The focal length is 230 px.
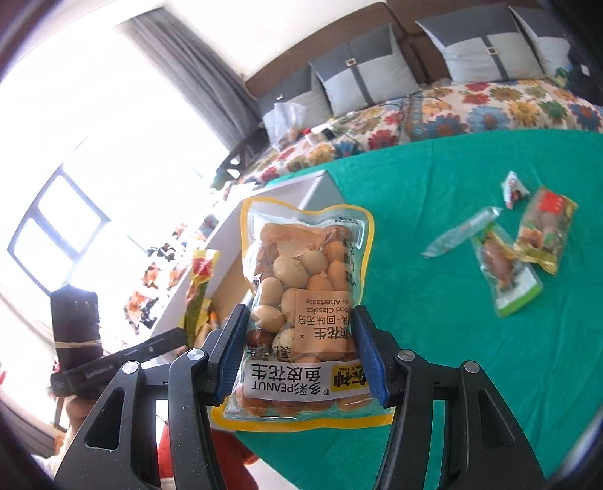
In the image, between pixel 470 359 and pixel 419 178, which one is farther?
pixel 419 178

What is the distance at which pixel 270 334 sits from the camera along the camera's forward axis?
0.10 meters

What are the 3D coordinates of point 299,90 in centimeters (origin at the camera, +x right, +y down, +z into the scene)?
(0.8, -103.8, 126.0)

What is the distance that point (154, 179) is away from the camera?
2.09 metres

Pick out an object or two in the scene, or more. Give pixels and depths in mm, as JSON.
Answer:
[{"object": "tabletop", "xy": [433, 339], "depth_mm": 227}, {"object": "peanut bag", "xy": [305, 305], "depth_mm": 108}]

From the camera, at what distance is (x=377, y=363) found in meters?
0.07

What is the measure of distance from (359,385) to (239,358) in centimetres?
5.6

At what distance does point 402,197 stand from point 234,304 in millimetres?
426

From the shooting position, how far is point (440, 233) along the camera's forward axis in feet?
1.02

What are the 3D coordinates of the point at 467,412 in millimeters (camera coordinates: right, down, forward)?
(52, 50, 44)

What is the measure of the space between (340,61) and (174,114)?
1.53 meters

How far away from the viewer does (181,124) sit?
1.73 m

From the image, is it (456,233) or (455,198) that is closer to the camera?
(456,233)

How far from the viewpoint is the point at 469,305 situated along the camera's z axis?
0.729 ft

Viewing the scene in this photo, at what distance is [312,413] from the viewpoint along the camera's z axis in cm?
9.4

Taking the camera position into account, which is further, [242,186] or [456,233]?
[242,186]

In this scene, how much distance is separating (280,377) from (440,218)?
1.150 ft

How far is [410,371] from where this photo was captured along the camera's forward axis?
6.4 cm
